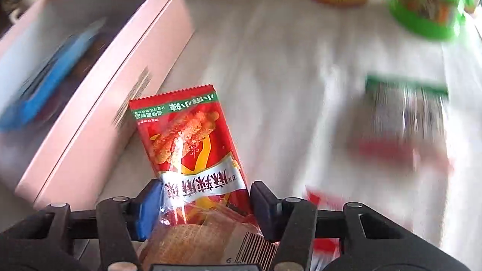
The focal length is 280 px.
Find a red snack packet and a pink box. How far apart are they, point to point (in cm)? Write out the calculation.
Red snack packet: pixel (182, 128), depth ≈ 14.9 cm
Pink box: pixel (60, 160), depth ≈ 15.7 cm
Difference across the image ≈ 8.0 cm
Depth difference = 15.7 - 14.9 = 0.8 cm
Distance = √(difference across the image² + depth difference²) = √(8.0² + 0.8²) = 8.0 cm
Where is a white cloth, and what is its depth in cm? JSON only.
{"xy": [287, 61], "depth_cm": 22.6}
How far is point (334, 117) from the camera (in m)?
0.188
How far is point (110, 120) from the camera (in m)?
0.191
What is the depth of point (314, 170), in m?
0.170
